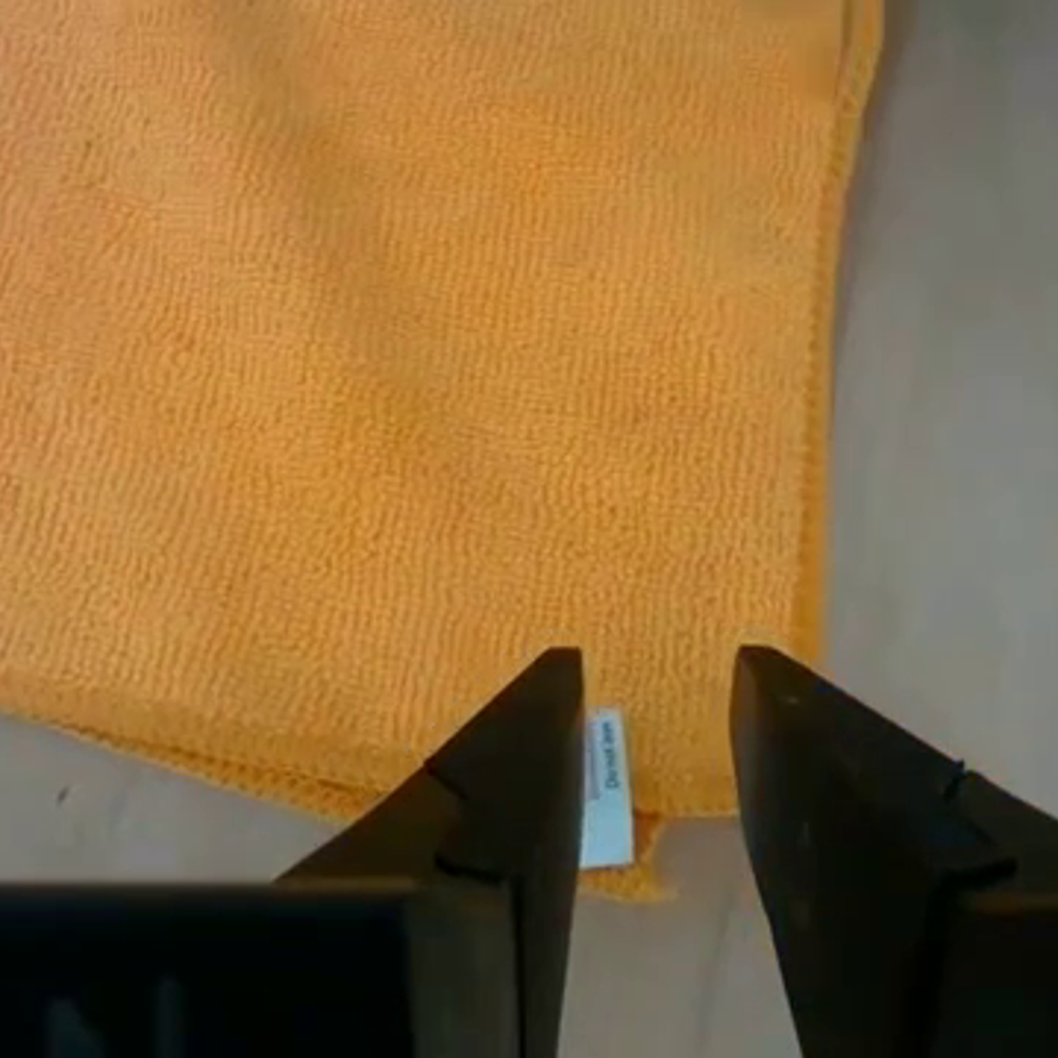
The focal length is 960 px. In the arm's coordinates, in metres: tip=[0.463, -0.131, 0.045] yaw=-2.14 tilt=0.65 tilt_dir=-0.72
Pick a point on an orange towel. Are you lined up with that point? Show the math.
Orange towel: pixel (221, 342)
Where the gripper would land if it went straight down: (587, 743)
Offset right in the picture ≈ -0.065 m
Offset up in the picture ≈ 0.069 m
Picture right, in the arm's axes = (cos(yaw), sin(yaw)) = (cos(-2.14), sin(-2.14)) = (-0.539, -0.842)
Picture up, in the arm's axes = (-sin(yaw), cos(yaw)) = (0.842, -0.539)
Move = offset right × picture right + offset up × picture up = -0.065 × (-0.539, -0.842) + 0.069 × (0.842, -0.539) = (0.093, 0.018) m
New position = tip + move = (0.463, -0.131) + (0.093, 0.018) = (0.556, -0.113) m
Length of the move = √(0.093² + 0.018²) = 0.095 m
Lined up (within 0.02 m)? 0.095 ≥ 0.02, so no
